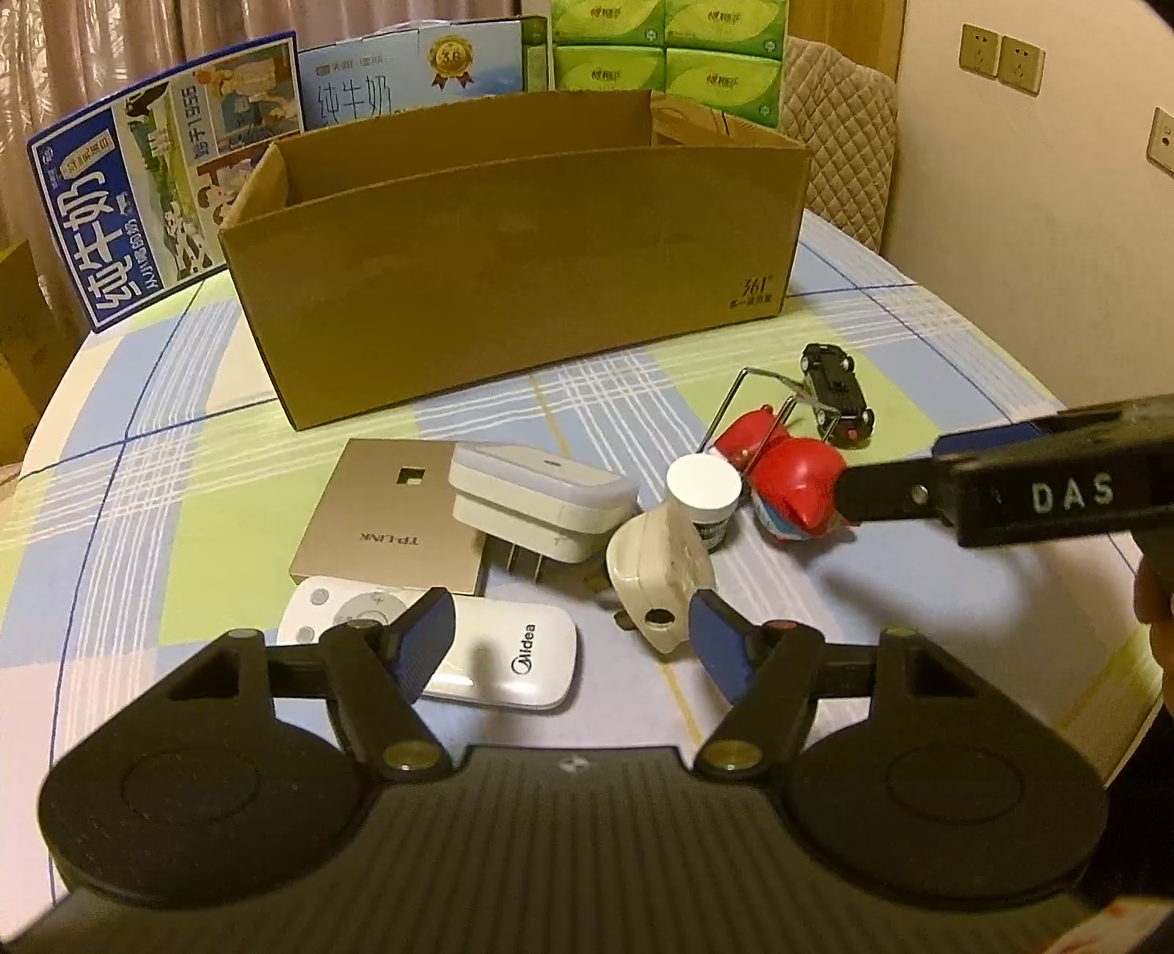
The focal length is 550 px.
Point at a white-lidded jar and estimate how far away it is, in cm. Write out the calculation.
Location: (703, 485)
Edge pixels: (682, 457), (729, 519)
Size in pixels = √((729 - 682)² + (519 - 457)²) = 78 px
Real size ≈ 3.2 cm
Distance = focal length · real size / size in pixels = 550 · 3.2 / 78 = 22.6 cm
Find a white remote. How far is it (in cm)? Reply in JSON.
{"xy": [511, 654], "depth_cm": 18.4}
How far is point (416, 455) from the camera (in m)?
0.262
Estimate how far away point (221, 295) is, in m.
0.416
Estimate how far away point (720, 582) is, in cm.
22.0
